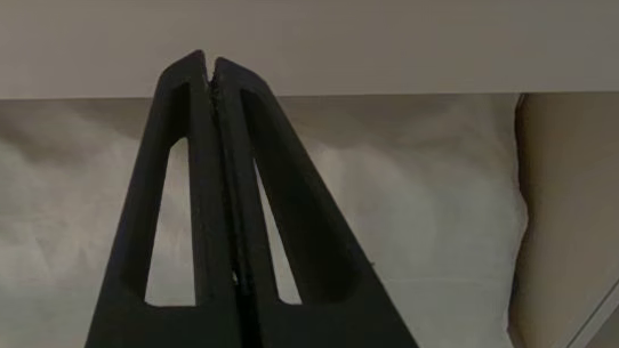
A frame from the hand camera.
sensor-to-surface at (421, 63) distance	0.49 m
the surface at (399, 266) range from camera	0.79 m
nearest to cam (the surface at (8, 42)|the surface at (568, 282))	The surface at (8, 42)
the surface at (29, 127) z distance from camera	0.68 m
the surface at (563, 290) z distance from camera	0.80 m
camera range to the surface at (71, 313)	0.74 m
